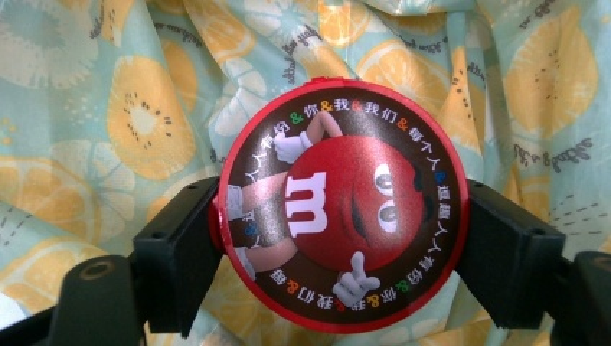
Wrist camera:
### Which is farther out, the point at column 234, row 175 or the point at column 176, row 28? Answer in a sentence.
The point at column 176, row 28 sits farther back.

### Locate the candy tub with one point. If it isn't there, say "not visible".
column 339, row 209

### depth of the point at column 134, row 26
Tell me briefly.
Looks like 10.6 centimetres.

